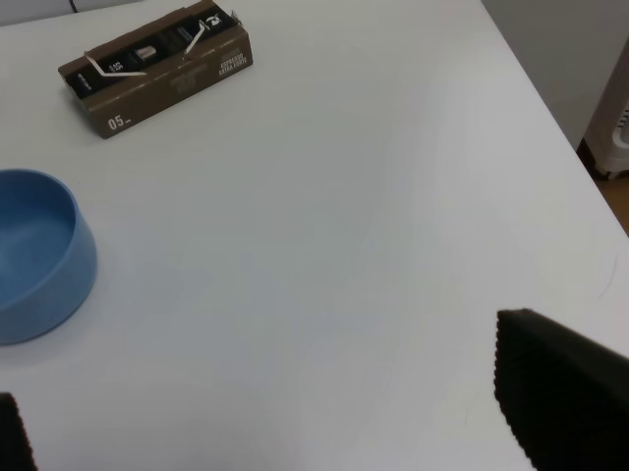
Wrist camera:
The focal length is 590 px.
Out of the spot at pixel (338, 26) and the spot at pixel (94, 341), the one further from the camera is the spot at pixel (338, 26).
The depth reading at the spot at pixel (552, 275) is 386 mm.
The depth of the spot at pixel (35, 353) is 376 mm.
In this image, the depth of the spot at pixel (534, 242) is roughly 403 mm.
